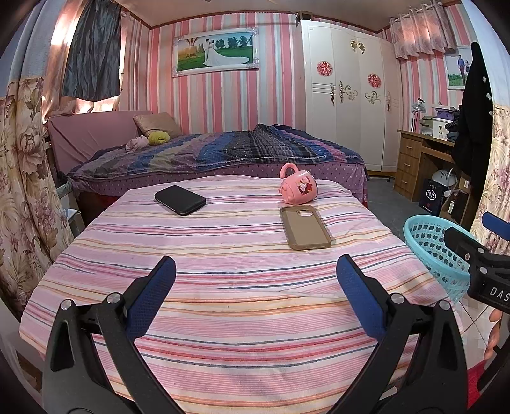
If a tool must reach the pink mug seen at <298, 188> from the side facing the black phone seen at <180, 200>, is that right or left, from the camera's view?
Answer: Left.
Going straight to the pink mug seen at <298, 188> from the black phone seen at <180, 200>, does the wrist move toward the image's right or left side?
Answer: Right.
